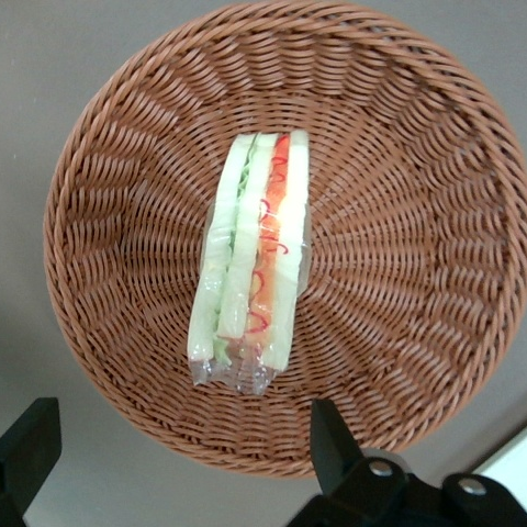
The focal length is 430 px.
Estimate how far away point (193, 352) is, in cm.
19.2
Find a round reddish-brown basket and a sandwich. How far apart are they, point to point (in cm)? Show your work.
Round reddish-brown basket: pixel (392, 275), depth ~ 28.8 cm
Sandwich: pixel (250, 264), depth ~ 20.8 cm
Offset across the image ~ 10.2 cm
Depth offset = 28.8 - 20.8 = 8.0 cm
Total distance = sqrt(offset across the image**2 + depth offset**2) = sqrt(10.2**2 + 8.0**2) = 13.0 cm
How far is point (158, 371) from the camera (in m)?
0.31
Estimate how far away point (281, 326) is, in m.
0.20
